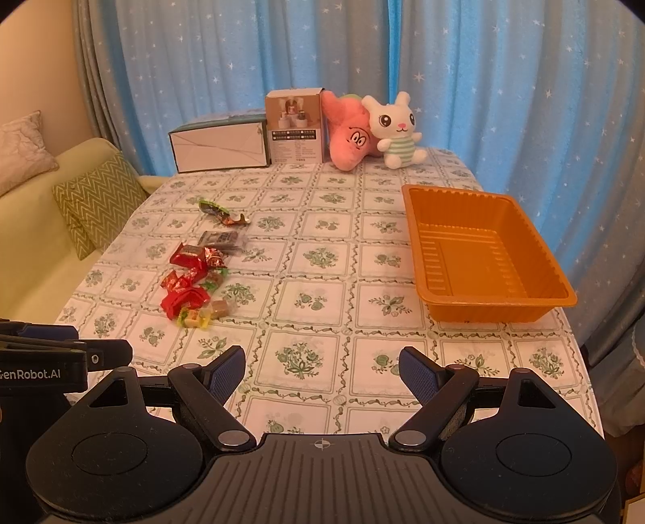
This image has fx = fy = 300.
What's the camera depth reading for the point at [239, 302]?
approximately 0.391m
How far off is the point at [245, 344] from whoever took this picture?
approximately 0.341m
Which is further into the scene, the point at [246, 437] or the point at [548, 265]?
the point at [548, 265]
